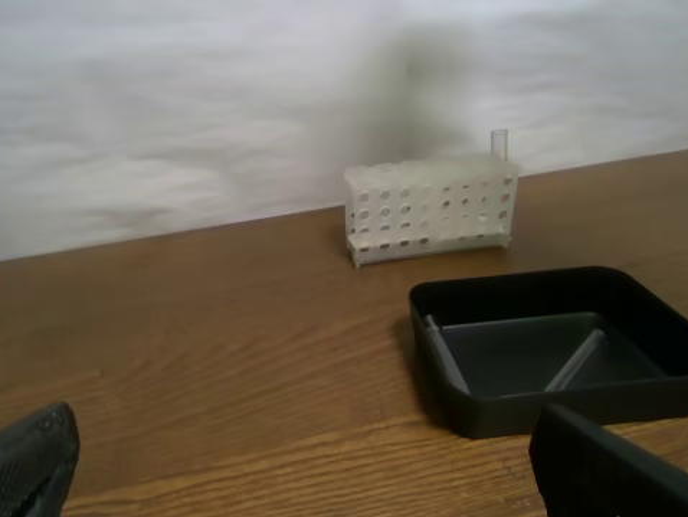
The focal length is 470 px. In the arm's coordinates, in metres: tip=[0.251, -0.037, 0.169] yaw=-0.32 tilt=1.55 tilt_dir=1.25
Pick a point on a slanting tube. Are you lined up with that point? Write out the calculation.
Slanting tube: pixel (576, 359)
Going straight down, the gripper lands: below the picture
Offset right in the picture ≈ 0.194 m
Offset up in the picture ≈ 0.221 m
Picture right, in the arm's axes = (cos(yaw), sin(yaw)) = (cos(-0.32), sin(-0.32)) = (0.949, -0.315)
Picture up, in the arm's axes = (-sin(yaw), cos(yaw)) = (0.315, 0.949)
Move = offset right · picture right + offset up · picture up = 0.194 · (0.949, -0.315) + 0.221 · (0.315, 0.949) = (0.254, 0.149) m
Target = tip + move = (0.251, -0.037) + (0.254, 0.149) = (0.505, 0.112) m
Distance to move = √(0.254² + 0.149²) = 0.294 m
Lined up (within 0.02 m)? 0.294 ≥ 0.02, so no
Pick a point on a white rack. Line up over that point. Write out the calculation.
White rack: pixel (429, 212)
Going straight down, the gripper lands: below the picture
Offset right in the picture ≈ 0.114 m
Offset up in the picture ≈ 0.394 m
Picture right, in the arm's axes = (cos(yaw), sin(yaw)) = (cos(-0.32), sin(-0.32)) = (0.949, -0.315)
Picture up, in the arm's axes = (-sin(yaw), cos(yaw)) = (0.315, 0.949)
Move = offset right · picture right + offset up · picture up = 0.114 · (0.949, -0.315) + 0.394 · (0.315, 0.949) = (0.232, 0.338) m
Target = tip + move = (0.251, -0.037) + (0.232, 0.338) = (0.483, 0.301) m
Distance to move = √(0.232² + 0.338²) = 0.410 m
Already lined up (within 0.02 m)? 0.410 ≥ 0.02, so no
